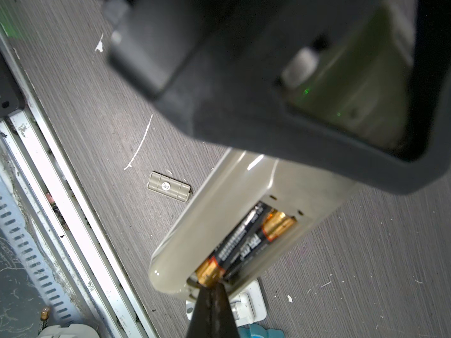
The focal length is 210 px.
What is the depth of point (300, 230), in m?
0.084
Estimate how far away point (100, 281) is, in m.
0.317
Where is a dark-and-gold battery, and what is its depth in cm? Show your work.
Pixel: (213, 267)
Opposite edges: (200, 283), (269, 206)
Span in pixels = sqrt((269 - 200)^2 + (283 - 206)^2) = 103 px
Actual span ≈ 4.3 cm
Distance = focal length * actual span / span in pixels = 210 * 4.3 / 103 = 8.8 cm
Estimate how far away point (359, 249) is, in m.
0.306
